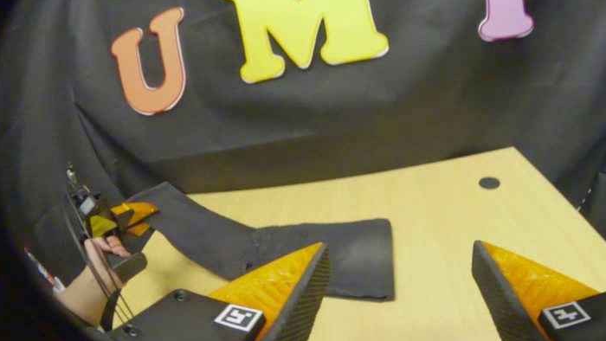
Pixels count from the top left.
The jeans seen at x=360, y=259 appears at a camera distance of 52.1 centimetres.
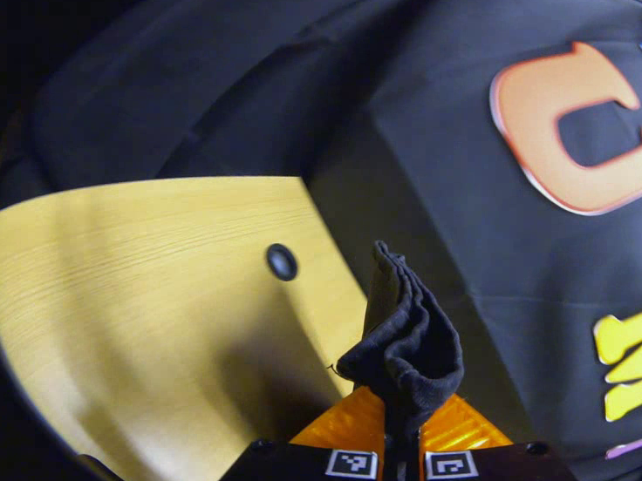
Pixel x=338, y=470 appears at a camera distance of 5.0 centimetres.
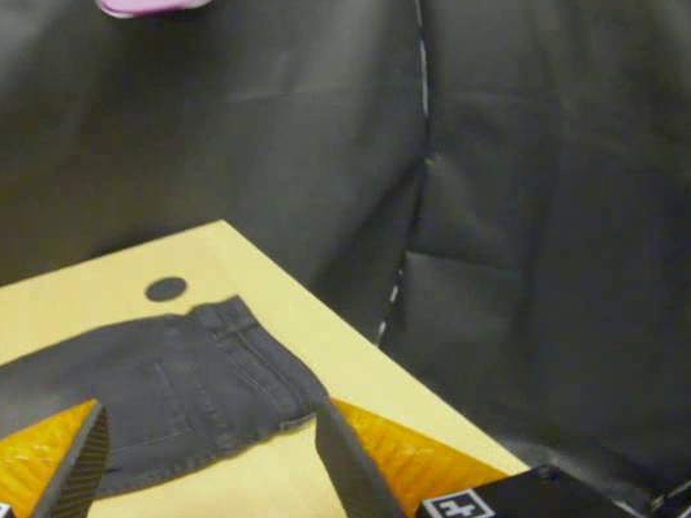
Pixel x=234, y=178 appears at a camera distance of 62.5 centimetres.
